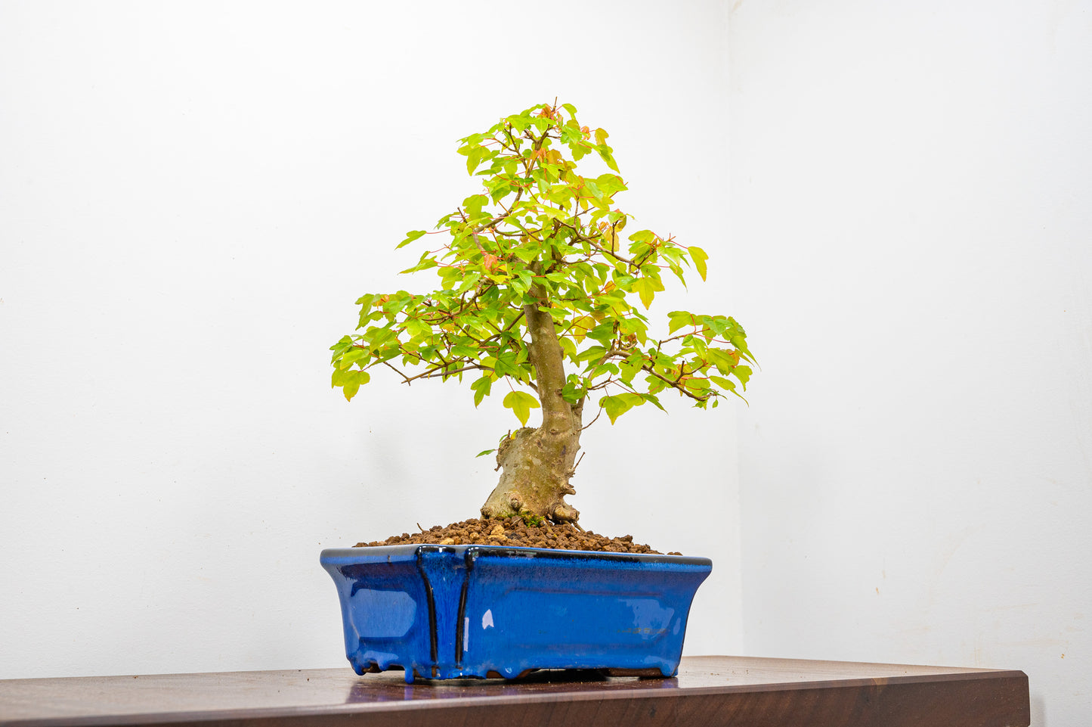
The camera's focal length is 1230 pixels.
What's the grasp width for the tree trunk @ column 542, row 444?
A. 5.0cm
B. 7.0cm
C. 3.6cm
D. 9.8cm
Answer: A.
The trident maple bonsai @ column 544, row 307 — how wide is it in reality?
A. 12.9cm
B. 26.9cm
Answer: B.
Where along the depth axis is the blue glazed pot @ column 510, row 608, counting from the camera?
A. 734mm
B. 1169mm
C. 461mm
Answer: A.
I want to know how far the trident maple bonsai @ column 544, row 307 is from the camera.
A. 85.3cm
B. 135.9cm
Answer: A.
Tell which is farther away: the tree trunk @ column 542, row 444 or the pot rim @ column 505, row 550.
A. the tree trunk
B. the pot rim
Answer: A.
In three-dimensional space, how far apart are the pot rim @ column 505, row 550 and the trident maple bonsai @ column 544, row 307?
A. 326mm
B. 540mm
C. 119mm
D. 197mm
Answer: D.
